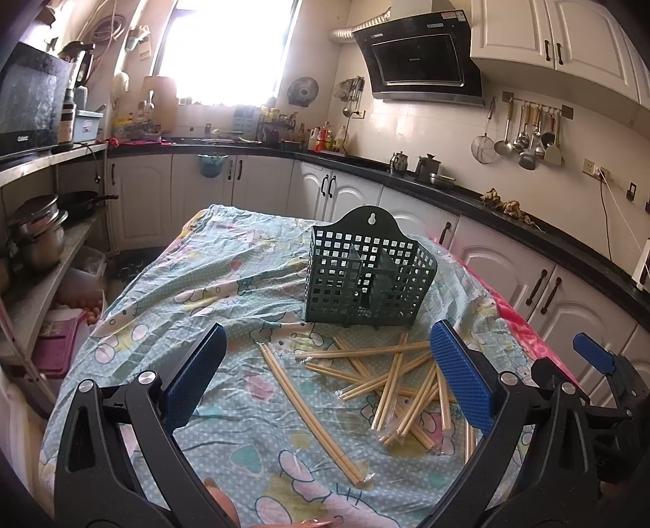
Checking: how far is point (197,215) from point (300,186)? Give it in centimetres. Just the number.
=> 104.9
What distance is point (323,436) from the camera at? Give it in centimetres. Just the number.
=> 19.1
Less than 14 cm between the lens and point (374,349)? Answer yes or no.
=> no
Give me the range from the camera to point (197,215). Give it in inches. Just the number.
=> 25.4
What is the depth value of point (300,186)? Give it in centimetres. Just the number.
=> 161.2
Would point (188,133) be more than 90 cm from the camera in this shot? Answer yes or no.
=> yes
